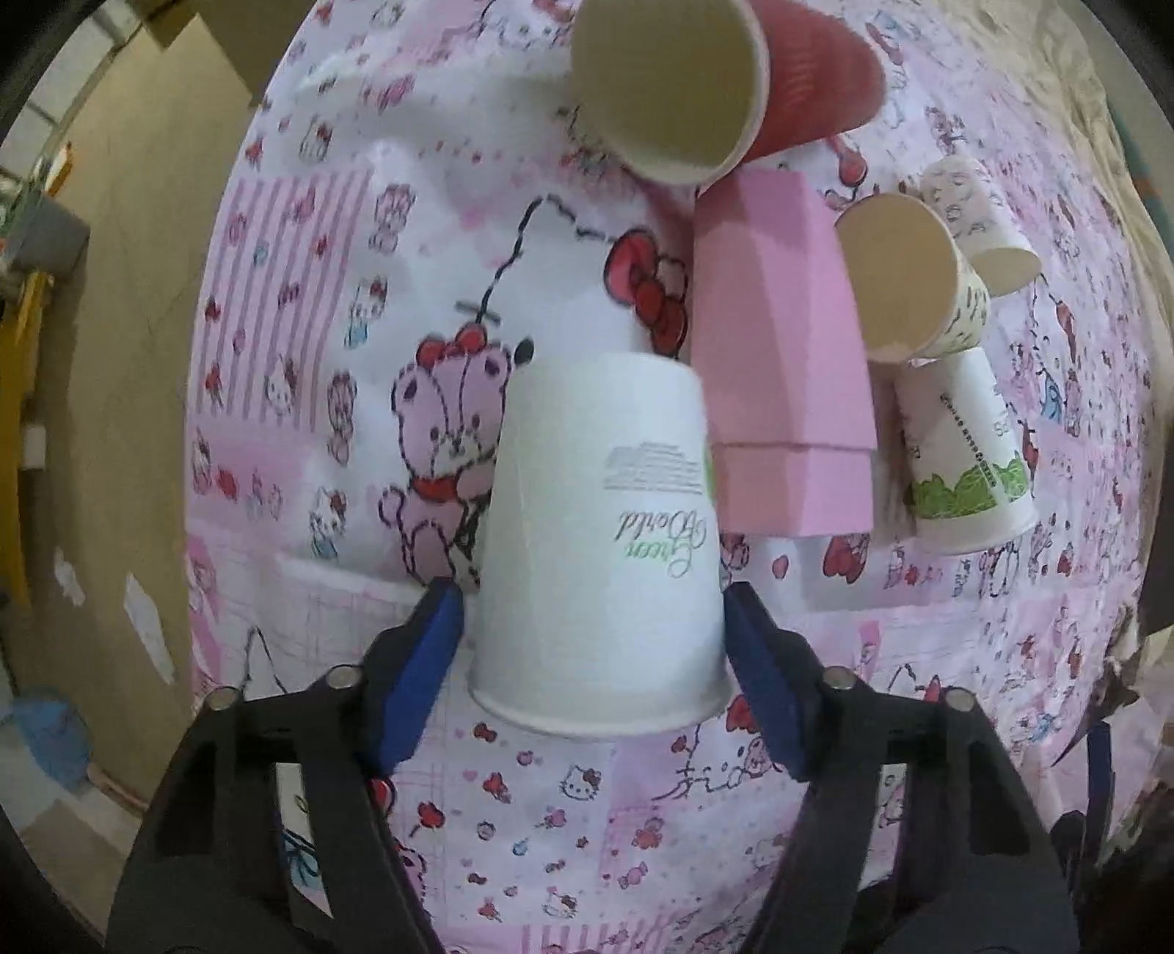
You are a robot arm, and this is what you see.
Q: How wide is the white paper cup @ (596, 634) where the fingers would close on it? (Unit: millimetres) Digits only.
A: 53
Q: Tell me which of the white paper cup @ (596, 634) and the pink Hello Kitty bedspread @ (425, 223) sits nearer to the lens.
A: white paper cup
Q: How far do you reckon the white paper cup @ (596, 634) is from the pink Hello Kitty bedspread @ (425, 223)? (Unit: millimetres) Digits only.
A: 139
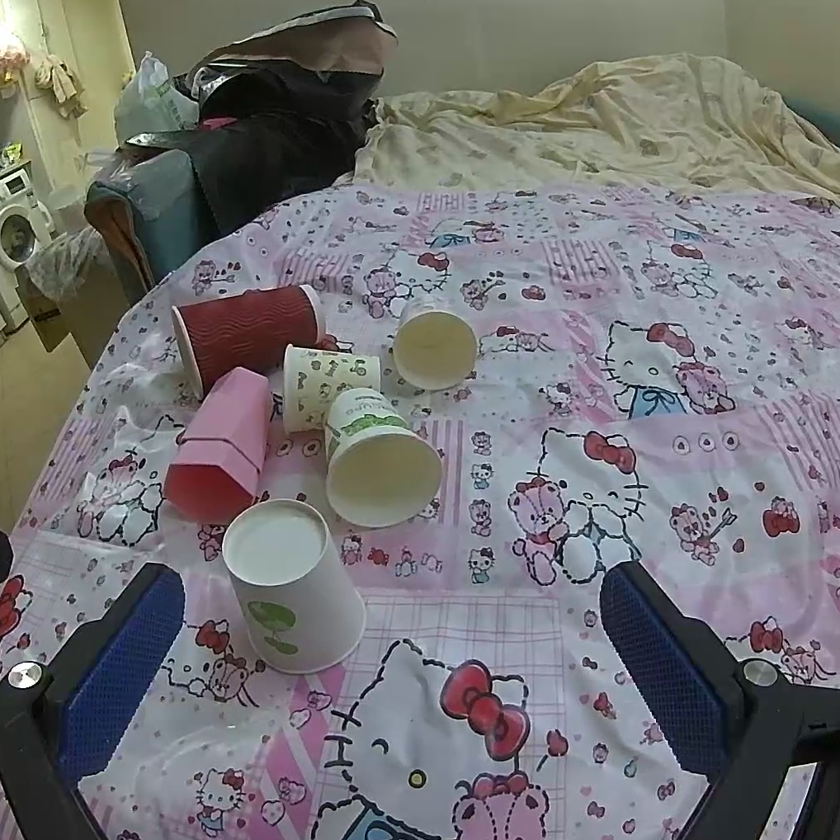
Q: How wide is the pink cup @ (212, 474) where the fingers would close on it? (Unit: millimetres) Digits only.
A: 61
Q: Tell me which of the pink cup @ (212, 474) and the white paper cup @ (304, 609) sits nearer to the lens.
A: white paper cup
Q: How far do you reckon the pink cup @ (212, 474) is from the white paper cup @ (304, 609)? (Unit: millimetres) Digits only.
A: 133
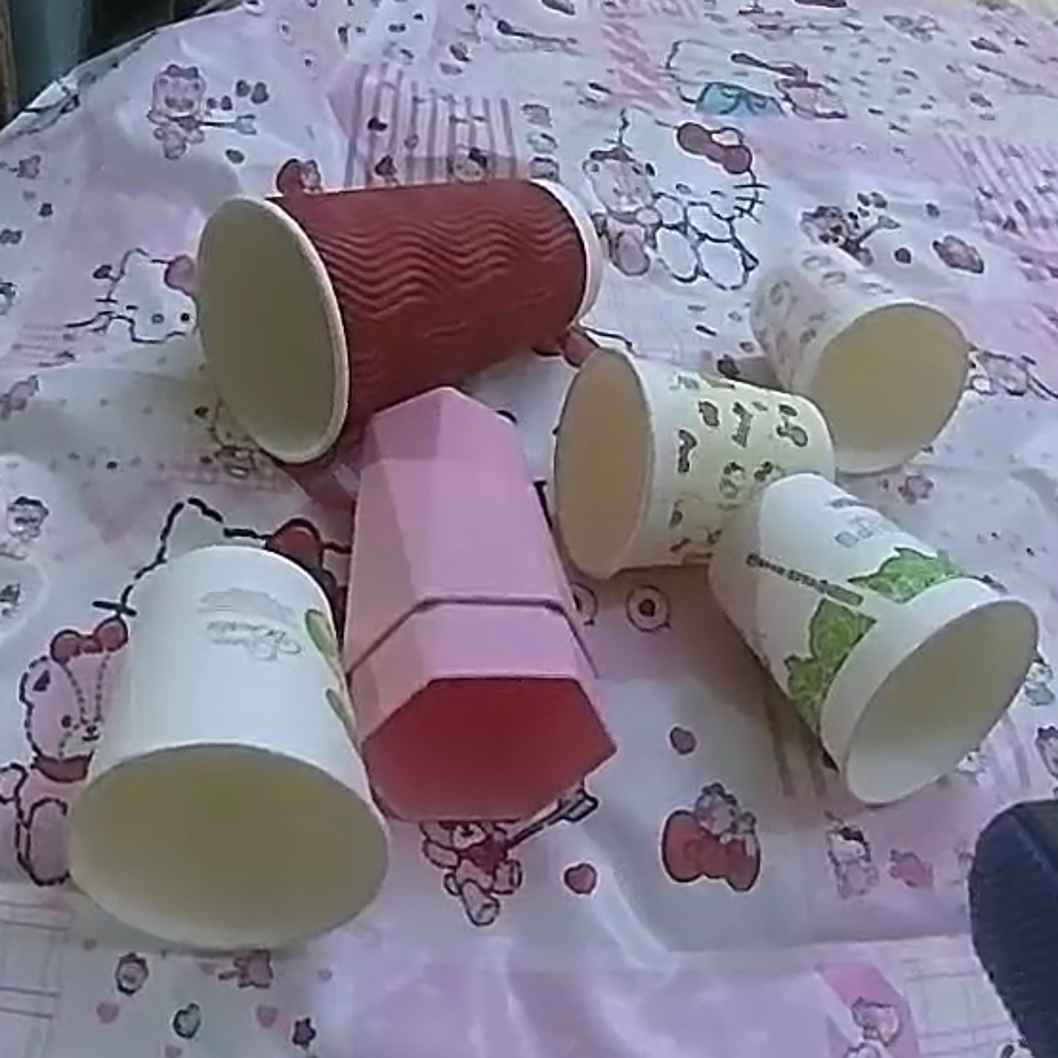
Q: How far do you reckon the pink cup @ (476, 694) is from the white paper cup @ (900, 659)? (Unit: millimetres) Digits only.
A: 106
